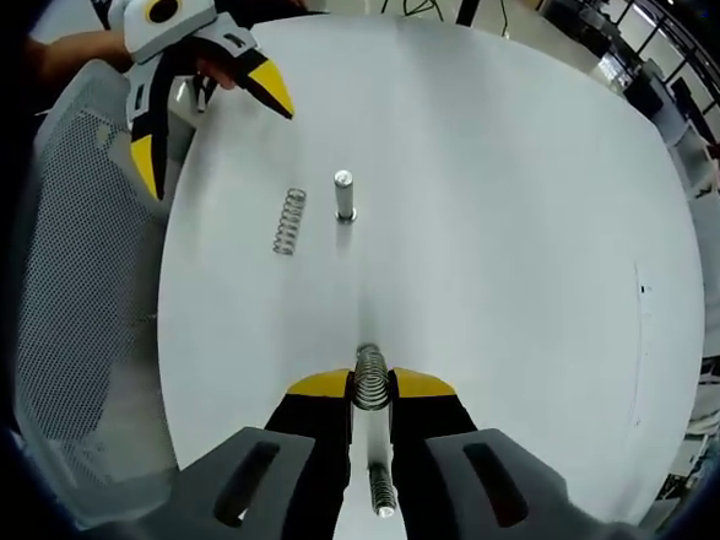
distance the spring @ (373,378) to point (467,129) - 25 cm.
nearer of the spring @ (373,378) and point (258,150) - The spring @ (373,378).
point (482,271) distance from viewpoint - 20 cm.
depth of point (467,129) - 23 cm.
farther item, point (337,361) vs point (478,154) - Point (478,154).
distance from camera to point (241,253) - 20 cm.
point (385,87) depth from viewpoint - 24 cm.
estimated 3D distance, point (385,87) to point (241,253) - 23 cm.
